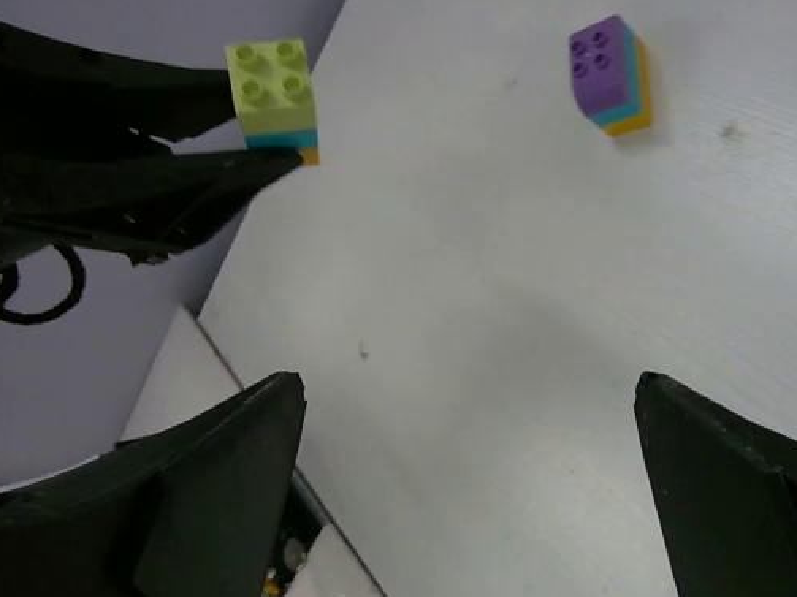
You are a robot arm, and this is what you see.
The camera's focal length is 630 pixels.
Question: Suppose the right side of the image were blacked out. Would the purple brick seen at (601, 45) be hidden?
Answer: Yes

Question: Sweeping the lime brick seen at (270, 76) closer to the purple brick seen at (601, 45): fingers go on which side of the lime brick seen at (270, 76), left or right, in the camera view?
Answer: Left

Question: Would pulling the lime brick seen at (270, 76) to the right bring it closer to the centre of the photo?
Answer: Yes

Question: Which would a lidar pulse from the camera bounce back from later: the lime brick seen at (270, 76) or the purple brick seen at (601, 45)?
Answer: The purple brick

Question: Flicking between left and right images of a stereo camera here, which would appear to jump more: the lime brick seen at (270, 76) or the purple brick seen at (601, 45)?
Answer: The lime brick

